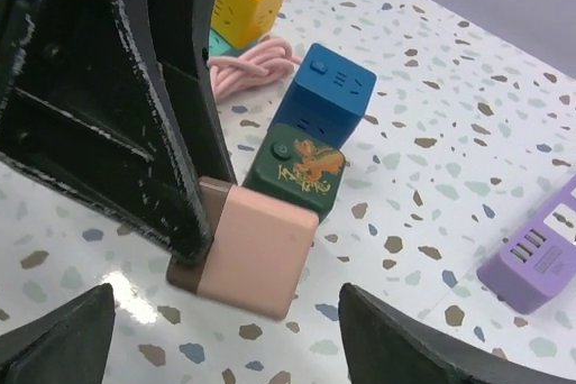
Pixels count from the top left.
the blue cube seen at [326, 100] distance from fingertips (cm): 22.2
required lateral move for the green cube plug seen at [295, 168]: right
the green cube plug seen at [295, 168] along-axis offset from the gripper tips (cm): 13.1
